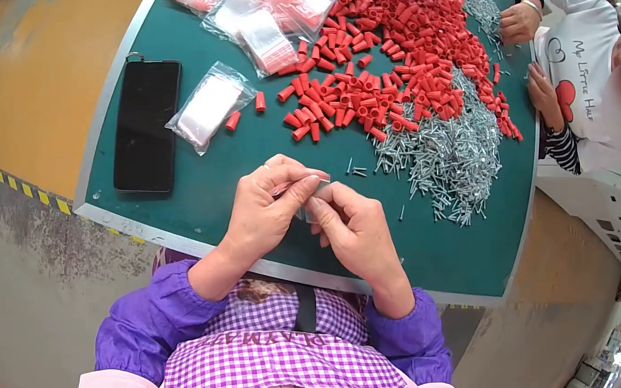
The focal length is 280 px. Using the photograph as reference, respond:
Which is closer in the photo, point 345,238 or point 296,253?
point 345,238

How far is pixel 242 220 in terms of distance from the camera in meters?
0.248

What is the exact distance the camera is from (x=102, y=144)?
267 mm

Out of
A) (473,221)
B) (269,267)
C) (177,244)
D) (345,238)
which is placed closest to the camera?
(345,238)

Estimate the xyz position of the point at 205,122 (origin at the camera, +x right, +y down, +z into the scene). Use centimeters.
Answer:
(-11.5, -8.0, 28.4)

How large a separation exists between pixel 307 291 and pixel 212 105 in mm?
250

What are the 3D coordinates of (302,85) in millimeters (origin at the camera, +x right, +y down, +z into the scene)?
(-7, -132, 320)

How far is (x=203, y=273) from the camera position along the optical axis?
0.254 m

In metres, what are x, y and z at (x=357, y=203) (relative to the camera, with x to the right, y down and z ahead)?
(0.045, 0.009, 0.263)

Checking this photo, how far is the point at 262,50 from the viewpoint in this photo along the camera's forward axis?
29.8 centimetres

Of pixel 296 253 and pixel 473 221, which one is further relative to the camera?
pixel 473 221

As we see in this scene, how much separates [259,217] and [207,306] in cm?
11.4

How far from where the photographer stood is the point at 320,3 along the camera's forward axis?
313mm

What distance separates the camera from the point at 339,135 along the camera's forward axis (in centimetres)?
34.4

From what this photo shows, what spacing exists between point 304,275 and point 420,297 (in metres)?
0.151

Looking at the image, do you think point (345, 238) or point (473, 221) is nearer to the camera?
point (345, 238)

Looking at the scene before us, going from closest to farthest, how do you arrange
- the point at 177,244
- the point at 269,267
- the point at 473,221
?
the point at 177,244
the point at 269,267
the point at 473,221

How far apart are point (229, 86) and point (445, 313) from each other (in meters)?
1.660

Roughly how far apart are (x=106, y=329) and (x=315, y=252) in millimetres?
274

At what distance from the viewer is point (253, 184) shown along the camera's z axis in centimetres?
25.3

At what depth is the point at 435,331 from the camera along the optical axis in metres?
0.298

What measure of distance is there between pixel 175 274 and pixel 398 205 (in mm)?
295

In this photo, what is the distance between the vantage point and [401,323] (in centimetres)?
28.0
